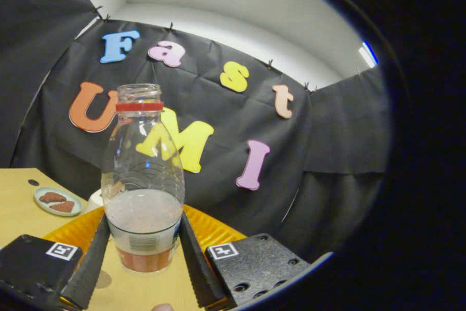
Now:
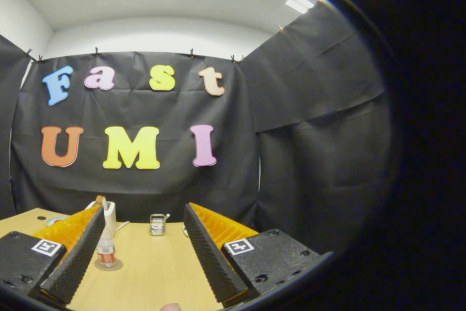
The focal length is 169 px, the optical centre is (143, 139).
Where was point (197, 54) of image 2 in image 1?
[275, 67]
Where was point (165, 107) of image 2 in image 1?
[229, 108]
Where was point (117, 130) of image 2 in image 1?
[167, 113]
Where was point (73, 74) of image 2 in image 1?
[138, 40]
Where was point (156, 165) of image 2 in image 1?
[196, 169]
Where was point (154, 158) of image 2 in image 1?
[197, 160]
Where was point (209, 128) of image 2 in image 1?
[266, 149]
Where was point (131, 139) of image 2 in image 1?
[180, 129]
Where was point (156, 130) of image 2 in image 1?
[211, 129]
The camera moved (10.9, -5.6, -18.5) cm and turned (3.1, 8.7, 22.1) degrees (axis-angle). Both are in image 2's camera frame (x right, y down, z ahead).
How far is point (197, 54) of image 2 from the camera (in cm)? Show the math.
Match in image 1: (275, 67)
Lens distortion: too large to triangulate
Estimated depth: about 129.7 cm
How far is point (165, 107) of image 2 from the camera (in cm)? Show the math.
Match in image 1: (229, 108)
Lens distortion: too large to triangulate
Estimated depth: about 113.5 cm
